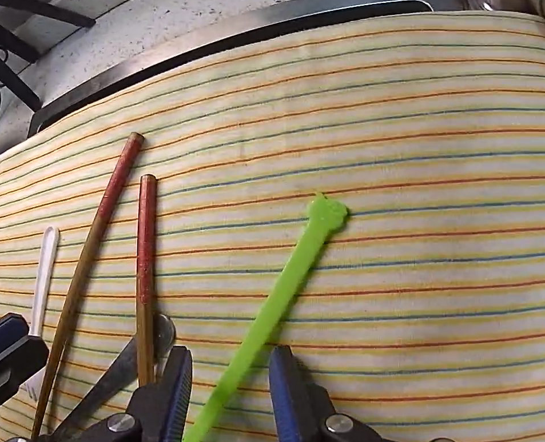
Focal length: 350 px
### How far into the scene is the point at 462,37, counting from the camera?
12.5 cm.

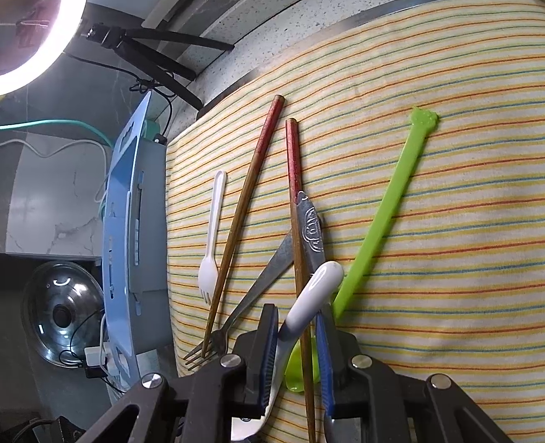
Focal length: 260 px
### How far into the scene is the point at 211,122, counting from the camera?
23.9 cm.

